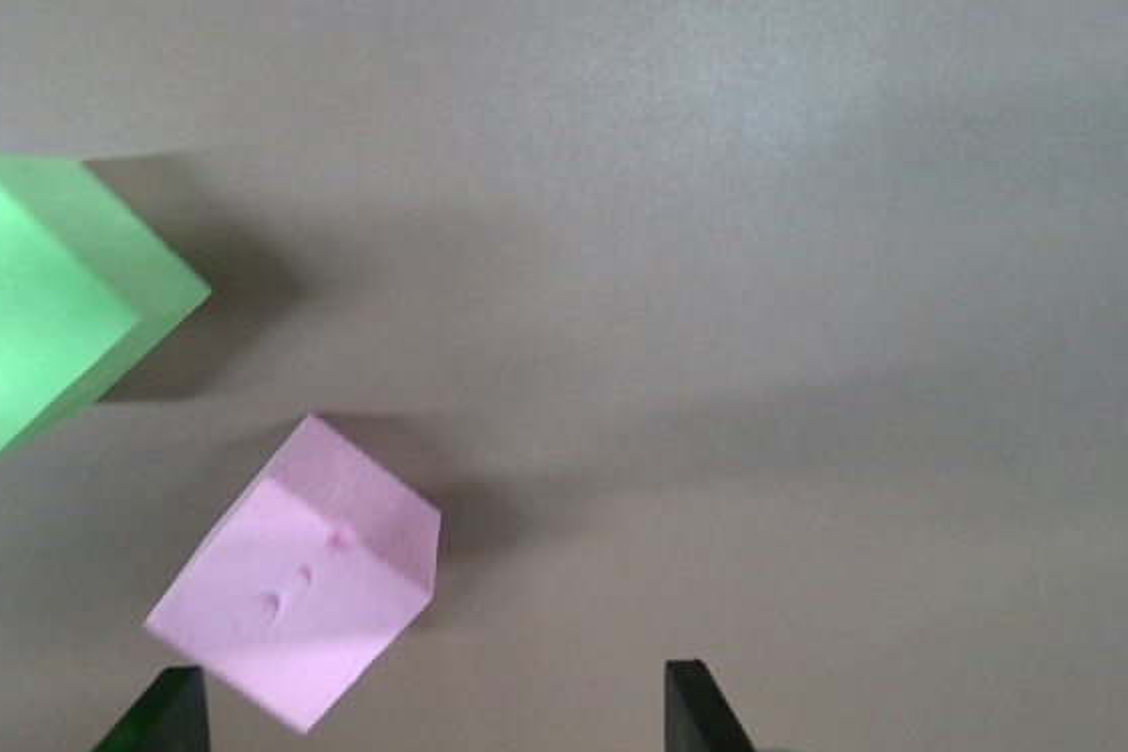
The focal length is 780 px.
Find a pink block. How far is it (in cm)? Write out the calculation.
Position in the image: (308, 578)
Edges: (229, 683), (391, 475)
Span in the image = sqrt((391 - 229)^2 + (683 - 475)^2) = 264 px
Real span ≈ 8.2 cm
Distance = focal length * real span / span in the image = 780 * 8.2 / 264 = 24.2 cm
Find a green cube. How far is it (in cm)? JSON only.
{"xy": [13, 290], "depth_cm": 19.9}
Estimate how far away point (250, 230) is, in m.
0.256
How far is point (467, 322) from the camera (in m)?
0.265
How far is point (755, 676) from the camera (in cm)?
30.2
